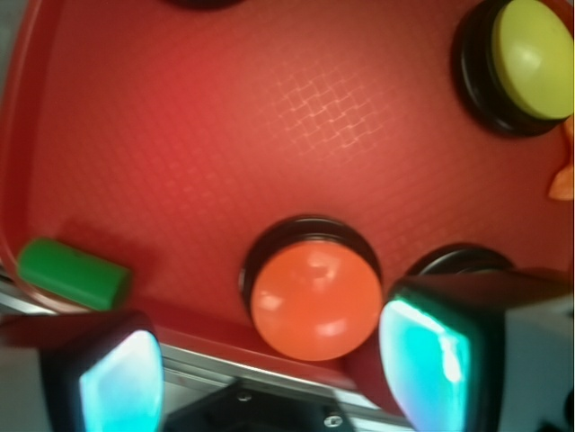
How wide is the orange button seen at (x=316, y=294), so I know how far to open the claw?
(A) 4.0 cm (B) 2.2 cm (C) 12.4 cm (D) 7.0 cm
D
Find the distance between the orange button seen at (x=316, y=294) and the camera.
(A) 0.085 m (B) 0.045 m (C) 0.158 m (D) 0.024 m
C
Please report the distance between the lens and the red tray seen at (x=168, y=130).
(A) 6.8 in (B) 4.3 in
A
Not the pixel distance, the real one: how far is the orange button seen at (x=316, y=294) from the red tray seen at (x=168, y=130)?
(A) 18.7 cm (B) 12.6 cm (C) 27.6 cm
B
